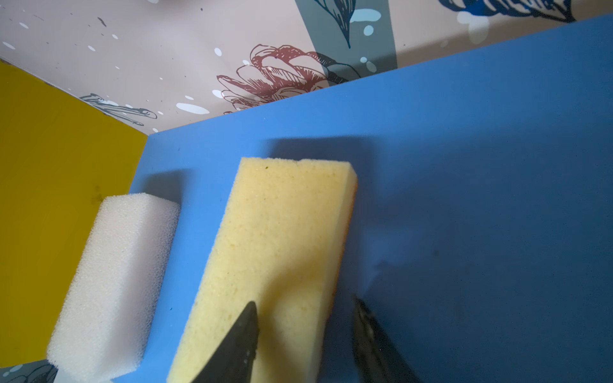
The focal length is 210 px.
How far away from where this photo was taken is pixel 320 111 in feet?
0.470

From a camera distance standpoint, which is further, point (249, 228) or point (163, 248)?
point (163, 248)

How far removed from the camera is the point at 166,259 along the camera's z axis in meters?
0.165

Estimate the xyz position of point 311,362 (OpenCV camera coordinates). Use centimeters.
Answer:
(0.2, 6.5, 8.6)

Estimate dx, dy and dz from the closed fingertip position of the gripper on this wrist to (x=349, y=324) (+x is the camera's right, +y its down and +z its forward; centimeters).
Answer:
(2.1, 0.8, 0.4)

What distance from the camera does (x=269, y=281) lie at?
98 mm

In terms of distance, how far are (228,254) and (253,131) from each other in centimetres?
9.2

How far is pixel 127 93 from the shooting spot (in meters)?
0.412

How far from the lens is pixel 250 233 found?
11.1 cm

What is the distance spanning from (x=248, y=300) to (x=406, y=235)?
0.078 metres

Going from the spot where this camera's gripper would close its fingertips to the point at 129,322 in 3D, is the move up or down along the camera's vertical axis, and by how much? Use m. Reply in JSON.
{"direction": "down", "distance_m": 0.033}

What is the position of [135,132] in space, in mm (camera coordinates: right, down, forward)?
(-185, -57, 234)

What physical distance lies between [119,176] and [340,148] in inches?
9.07

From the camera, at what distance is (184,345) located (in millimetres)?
106

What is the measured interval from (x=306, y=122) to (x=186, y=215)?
0.117m

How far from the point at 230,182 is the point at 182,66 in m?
0.265

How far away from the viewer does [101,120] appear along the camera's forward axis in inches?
8.19

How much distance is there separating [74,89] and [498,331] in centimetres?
69.1

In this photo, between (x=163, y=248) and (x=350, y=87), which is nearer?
(x=350, y=87)

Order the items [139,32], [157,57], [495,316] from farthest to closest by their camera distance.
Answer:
[157,57] > [139,32] > [495,316]

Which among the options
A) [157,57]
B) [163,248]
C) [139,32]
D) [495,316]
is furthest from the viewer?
[157,57]

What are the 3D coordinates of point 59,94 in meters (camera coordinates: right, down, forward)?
(-0.210, -0.075, 0.183)

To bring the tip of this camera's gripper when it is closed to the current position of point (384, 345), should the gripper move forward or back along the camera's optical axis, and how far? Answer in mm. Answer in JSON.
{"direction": "back", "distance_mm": 26}

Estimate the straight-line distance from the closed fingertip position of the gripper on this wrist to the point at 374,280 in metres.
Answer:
0.035

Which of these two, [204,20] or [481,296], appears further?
[204,20]

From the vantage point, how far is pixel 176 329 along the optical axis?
0.142 meters

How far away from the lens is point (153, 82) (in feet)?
1.211
